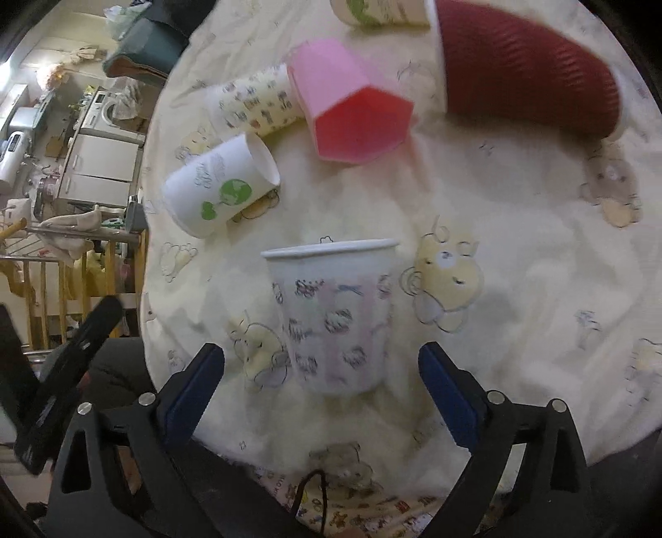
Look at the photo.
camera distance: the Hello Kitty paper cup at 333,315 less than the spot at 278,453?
yes
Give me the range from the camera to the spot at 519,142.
about 10.2 cm
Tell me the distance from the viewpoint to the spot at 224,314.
about 18.8 cm
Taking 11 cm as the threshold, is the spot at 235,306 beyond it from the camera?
yes
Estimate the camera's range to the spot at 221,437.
about 19.5 cm
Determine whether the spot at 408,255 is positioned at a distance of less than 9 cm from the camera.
no
